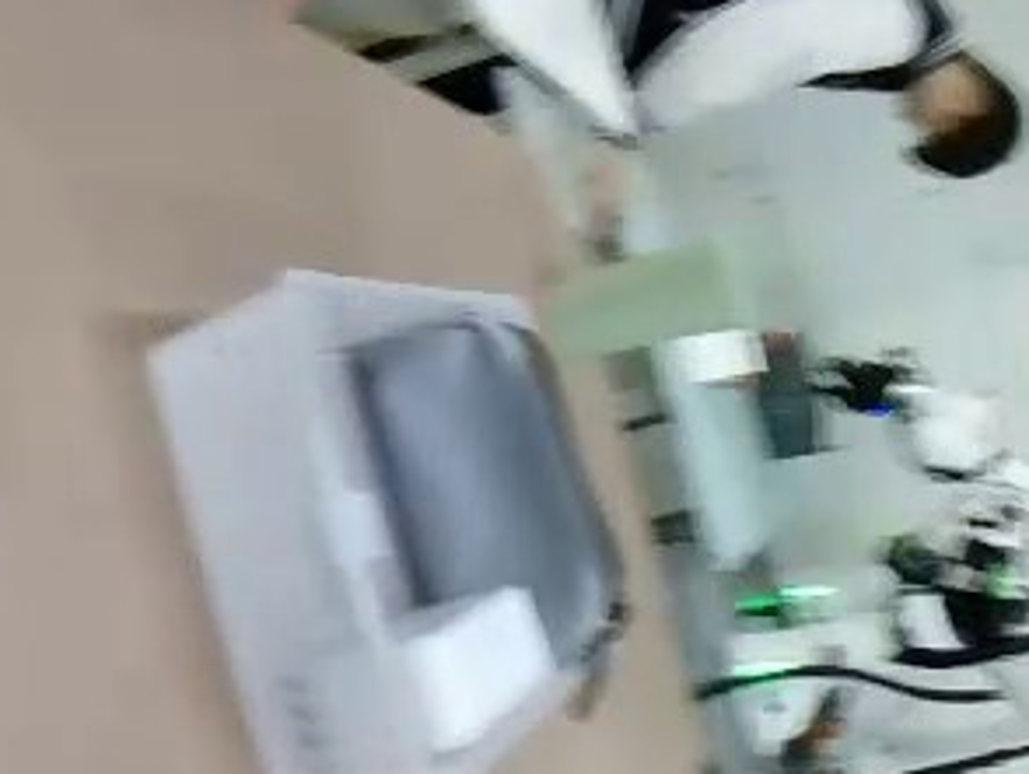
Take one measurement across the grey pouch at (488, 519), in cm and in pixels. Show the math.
Actual size ≈ 10.4 cm
Edge pixels: (400, 544), (589, 492)
Size in pixels = √((589 - 400)² + (544 - 492)²) = 196 px
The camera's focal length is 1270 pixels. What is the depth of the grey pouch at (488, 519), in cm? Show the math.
Distance from the camera = focal length · actual size / size in pixels = 1270 · 10.4 / 196 = 67.4 cm
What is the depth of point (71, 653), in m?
0.411
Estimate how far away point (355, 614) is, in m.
0.467
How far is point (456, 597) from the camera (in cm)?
66.6
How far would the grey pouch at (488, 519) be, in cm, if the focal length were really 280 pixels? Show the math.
Distance from the camera = focal length · actual size / size in pixels = 280 · 10.4 / 196 = 14.9 cm
